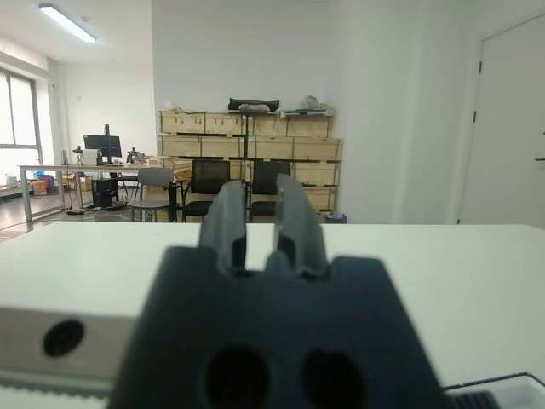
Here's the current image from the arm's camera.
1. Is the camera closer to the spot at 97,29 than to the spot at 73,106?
Yes.
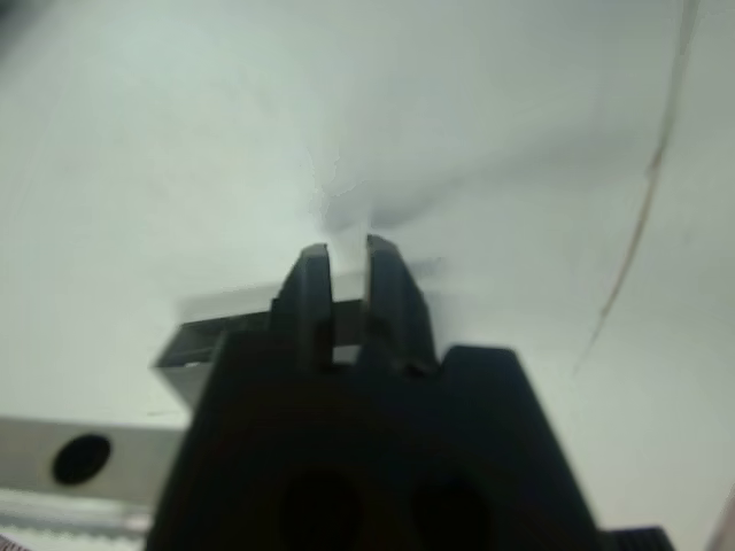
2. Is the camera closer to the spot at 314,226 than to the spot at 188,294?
Yes.
